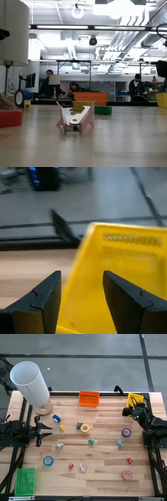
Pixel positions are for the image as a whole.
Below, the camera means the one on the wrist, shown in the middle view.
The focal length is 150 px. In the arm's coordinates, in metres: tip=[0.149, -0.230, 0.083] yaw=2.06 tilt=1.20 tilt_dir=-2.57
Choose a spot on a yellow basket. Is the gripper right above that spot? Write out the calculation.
Yellow basket: at (130, 273)
Going straight down, the gripper lands at: (95, 326)
Offset right in the picture ≈ 0.056 m
Offset up in the picture ≈ 0.070 m
Picture right, in the arm's axes = (cos(yaw), sin(yaw)) = (cos(2.06), sin(2.06)) = (-0.470, 0.883)
Picture up, in the arm's axes = (-sin(yaw), cos(yaw)) = (-0.883, -0.470)
Move = offset right * picture right + offset up * picture up = 0.056 * (-0.470, 0.883) + 0.070 * (-0.883, -0.470) = (-0.088, 0.017) m
Target = tip + move = (0.149, -0.230) + (-0.088, 0.017) = (0.061, -0.213) m
Length of the move = sqrt((-0.088)^2 + 0.017^2) = 0.090 m
Lined up (within 0.02 m)? 0.090 >= 0.02, so no
